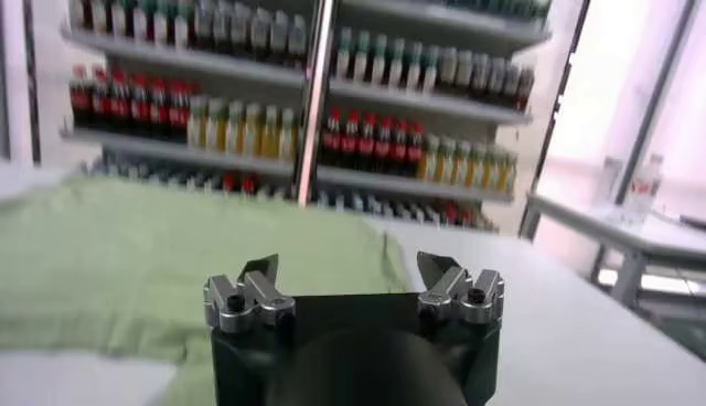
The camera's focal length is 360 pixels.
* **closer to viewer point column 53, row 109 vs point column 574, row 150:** point column 53, row 109
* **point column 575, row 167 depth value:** 222cm
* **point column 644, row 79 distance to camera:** 205cm
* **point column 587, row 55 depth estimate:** 198cm
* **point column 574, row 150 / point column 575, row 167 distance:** 11cm
